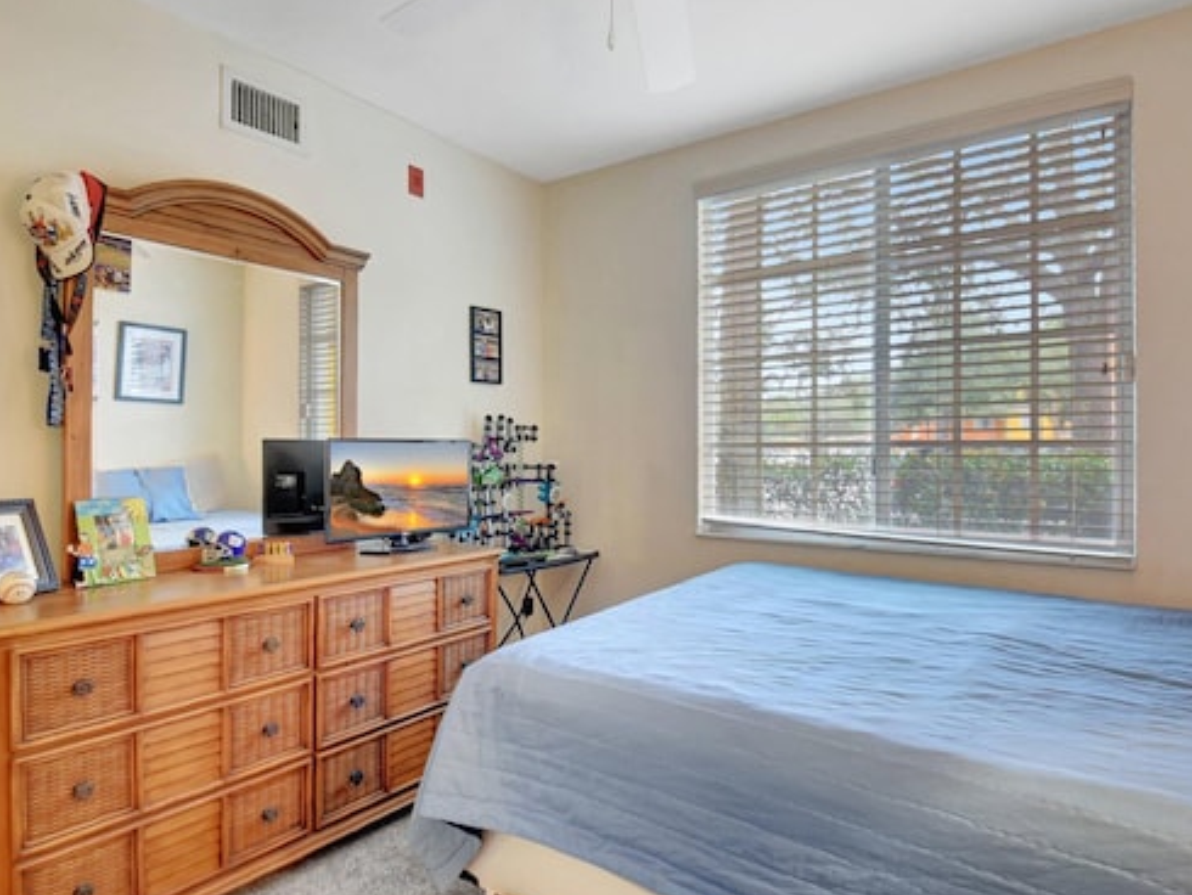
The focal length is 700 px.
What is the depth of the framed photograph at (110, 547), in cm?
201.0
